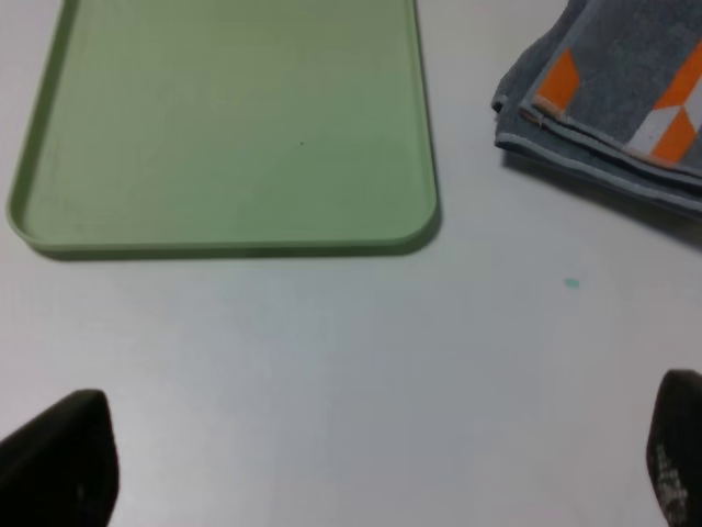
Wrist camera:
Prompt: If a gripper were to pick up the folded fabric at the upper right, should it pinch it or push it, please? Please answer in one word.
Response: Pinch

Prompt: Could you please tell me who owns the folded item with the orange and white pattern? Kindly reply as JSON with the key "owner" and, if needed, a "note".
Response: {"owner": null, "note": "I'm sorry, the owner can't be told from the photo."}

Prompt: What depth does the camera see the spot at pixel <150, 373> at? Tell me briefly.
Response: 0.362 m, roughly.

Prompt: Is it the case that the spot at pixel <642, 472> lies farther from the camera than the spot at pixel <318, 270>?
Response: no

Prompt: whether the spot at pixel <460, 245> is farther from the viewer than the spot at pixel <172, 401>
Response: yes

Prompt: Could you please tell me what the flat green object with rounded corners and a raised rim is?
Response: A green tray.

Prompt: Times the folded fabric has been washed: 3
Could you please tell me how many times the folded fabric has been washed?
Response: 3 times.

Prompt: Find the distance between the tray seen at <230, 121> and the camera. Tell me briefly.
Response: About 0.454 m.

